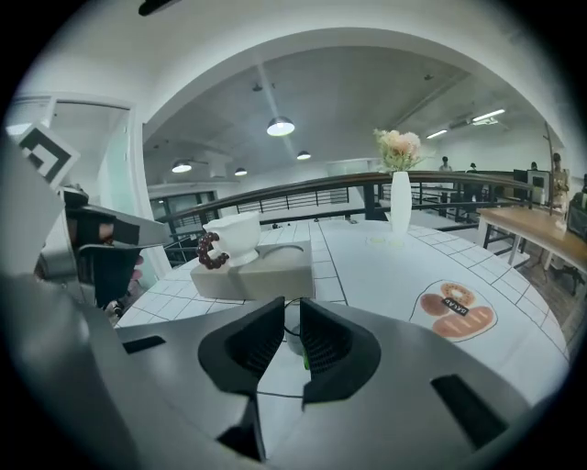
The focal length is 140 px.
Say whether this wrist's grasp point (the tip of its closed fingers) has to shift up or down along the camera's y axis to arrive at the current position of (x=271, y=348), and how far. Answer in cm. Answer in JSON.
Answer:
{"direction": "down", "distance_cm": 2.9}

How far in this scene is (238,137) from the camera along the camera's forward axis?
3547 millimetres

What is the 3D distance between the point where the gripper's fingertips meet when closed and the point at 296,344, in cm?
7.6

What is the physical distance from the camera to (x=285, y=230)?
2.153 feet

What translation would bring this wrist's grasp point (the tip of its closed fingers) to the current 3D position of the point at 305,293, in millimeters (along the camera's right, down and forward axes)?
(27, 47, 110)

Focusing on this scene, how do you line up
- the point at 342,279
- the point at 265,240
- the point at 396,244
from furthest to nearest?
1. the point at 265,240
2. the point at 396,244
3. the point at 342,279

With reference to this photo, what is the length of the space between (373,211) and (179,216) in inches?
65.84

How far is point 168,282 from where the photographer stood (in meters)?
0.319

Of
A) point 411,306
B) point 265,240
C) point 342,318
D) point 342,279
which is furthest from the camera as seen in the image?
point 265,240

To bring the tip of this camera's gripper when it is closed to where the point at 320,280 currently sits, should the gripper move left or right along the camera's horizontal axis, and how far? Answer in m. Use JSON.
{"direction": "right", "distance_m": 0.061}

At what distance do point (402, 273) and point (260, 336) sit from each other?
294mm

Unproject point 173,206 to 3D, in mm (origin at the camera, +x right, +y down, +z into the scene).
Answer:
(-4273, -939, 3992)

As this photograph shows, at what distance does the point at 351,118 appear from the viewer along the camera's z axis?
337.3cm

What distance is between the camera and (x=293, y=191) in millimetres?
860

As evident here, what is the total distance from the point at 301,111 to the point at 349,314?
432.1cm

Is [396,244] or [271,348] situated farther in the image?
[396,244]

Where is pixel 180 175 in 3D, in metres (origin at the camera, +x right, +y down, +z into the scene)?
(-3.611, -1.802, 3.502)

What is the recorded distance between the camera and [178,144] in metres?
2.782

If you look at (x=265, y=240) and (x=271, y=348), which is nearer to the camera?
(x=271, y=348)

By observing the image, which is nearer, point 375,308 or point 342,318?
point 342,318

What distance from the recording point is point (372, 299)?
19.6 cm

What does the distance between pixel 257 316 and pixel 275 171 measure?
5.847m

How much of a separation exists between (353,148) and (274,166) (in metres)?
3.021

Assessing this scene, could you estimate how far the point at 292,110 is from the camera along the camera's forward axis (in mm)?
2871

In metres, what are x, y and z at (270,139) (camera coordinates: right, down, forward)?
(-0.800, -3.141, 4.124)

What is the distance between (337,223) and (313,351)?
2.016ft

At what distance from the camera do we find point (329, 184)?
801mm
